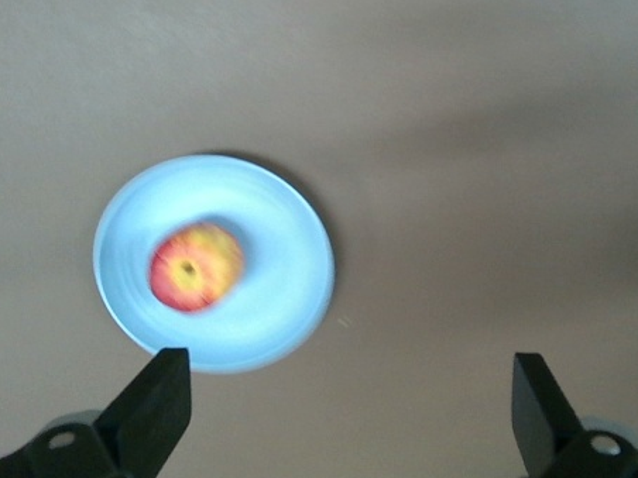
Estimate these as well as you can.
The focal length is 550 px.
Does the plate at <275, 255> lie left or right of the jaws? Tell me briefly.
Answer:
Left, as far as I can tell.
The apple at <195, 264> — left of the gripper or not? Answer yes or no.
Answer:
yes
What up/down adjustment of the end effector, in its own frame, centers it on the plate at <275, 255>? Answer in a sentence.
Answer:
Shift 0.036 m down.
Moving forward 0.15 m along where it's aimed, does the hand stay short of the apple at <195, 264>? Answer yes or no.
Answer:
yes
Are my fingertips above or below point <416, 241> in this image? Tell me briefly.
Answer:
The fingertips appear below point <416, 241> in the image.
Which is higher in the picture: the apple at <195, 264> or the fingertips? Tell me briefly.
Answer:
In the picture, the apple at <195, 264> appears higher than the fingertips.
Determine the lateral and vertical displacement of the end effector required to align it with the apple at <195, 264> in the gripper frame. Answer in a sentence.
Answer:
You'd move 0.140 m left and 0.028 m down.
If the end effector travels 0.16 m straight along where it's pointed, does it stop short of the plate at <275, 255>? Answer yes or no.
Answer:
yes
